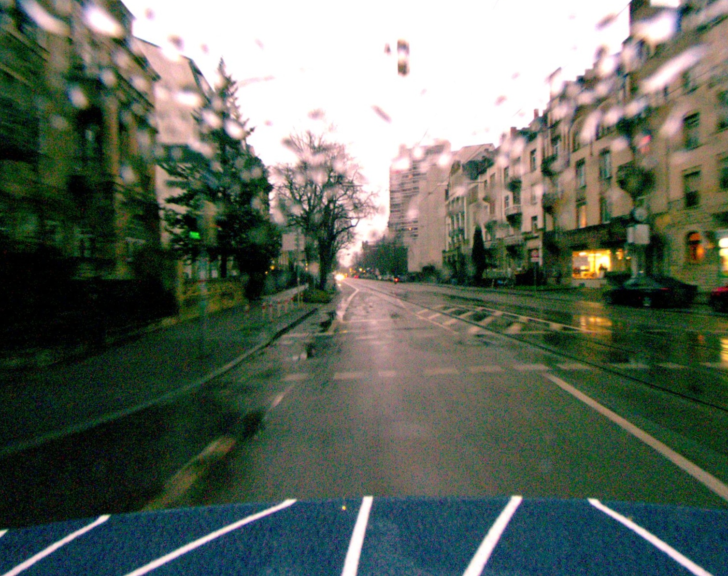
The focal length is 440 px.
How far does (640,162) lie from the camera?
95.6 ft

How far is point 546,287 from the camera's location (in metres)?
35.3

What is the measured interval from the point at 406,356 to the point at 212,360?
155 inches

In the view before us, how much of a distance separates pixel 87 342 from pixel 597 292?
29691 millimetres

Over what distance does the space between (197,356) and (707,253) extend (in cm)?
2794

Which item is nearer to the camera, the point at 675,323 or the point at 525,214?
the point at 675,323

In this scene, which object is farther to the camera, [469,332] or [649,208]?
[649,208]

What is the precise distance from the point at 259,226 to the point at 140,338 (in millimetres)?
12348

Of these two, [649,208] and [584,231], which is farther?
[584,231]

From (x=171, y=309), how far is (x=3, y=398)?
7.32 metres

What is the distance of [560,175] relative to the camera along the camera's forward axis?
135 feet

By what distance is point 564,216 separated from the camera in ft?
132

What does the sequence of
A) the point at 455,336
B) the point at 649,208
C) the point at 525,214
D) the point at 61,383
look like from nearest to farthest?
the point at 61,383, the point at 455,336, the point at 649,208, the point at 525,214

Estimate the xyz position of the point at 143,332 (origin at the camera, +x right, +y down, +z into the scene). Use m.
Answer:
(-5.59, 1.13, 11.29)

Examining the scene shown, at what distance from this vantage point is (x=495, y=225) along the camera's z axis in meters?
56.0

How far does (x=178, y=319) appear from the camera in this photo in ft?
45.1

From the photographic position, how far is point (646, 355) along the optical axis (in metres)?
24.1

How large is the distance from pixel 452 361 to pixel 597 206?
32.9m

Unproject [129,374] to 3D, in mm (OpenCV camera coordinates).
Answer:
(-4050, 1477, 7699)

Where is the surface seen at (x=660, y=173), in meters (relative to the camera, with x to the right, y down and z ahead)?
(19.27, -7.45, 28.09)

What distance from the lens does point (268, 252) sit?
22.7m

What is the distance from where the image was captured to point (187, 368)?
8357 mm

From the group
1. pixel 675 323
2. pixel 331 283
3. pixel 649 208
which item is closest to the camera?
pixel 675 323
